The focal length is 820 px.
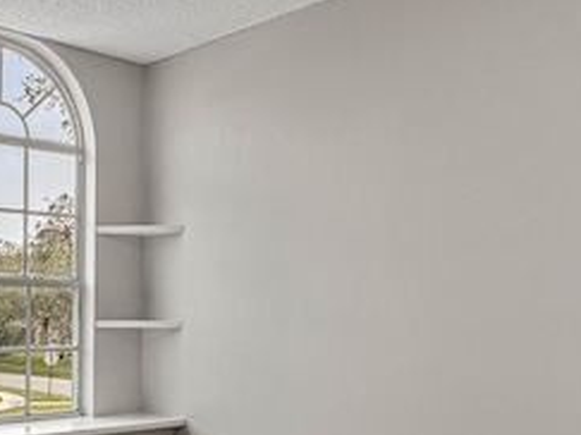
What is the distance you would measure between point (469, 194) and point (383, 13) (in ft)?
2.70

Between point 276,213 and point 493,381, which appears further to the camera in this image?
point 276,213

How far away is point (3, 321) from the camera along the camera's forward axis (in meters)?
3.73

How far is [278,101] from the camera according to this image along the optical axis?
147 inches

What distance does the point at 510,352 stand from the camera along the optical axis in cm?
295

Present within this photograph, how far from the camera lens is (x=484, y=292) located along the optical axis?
3.03 meters

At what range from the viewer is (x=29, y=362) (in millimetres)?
3815

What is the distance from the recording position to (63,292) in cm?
402

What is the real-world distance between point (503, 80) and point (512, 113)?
127 mm

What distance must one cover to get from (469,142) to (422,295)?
1.88ft

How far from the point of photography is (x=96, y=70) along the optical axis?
4148 millimetres

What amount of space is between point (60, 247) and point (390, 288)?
67.5 inches

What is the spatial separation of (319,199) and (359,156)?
253mm

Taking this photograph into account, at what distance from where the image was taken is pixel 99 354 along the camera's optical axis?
159 inches

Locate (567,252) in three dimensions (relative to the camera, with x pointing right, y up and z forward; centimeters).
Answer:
(87, -13, 286)

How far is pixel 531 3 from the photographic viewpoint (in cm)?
303

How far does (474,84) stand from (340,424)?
4.53 ft

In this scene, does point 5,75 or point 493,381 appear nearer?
point 493,381

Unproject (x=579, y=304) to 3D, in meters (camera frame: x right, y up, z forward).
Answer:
(0.90, -0.29, 2.82)

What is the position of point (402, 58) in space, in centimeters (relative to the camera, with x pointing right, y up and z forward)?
(40, 59, 335)

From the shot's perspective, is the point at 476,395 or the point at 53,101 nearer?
the point at 476,395
